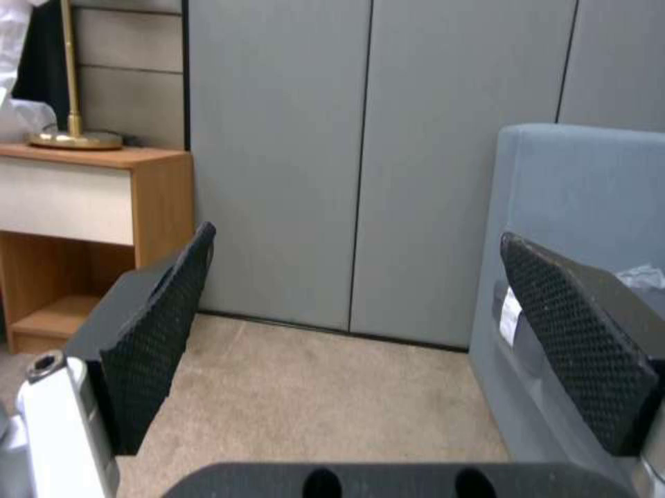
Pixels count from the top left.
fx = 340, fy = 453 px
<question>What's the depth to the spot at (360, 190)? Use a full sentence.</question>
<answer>The camera sees the spot at (360, 190) at a depth of 1035 mm.</answer>
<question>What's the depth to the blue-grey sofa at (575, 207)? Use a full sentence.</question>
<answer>The camera sees the blue-grey sofa at (575, 207) at a depth of 799 mm.</answer>
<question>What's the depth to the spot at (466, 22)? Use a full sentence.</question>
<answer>The camera sees the spot at (466, 22) at a depth of 911 mm.</answer>
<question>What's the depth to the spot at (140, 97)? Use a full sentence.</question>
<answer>The camera sees the spot at (140, 97) at a depth of 1050 mm.</answer>
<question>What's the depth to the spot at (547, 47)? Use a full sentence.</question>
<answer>The camera sees the spot at (547, 47) at a depth of 893 mm.</answer>
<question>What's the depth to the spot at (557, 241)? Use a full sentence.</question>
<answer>The camera sees the spot at (557, 241) at a depth of 811 mm.</answer>
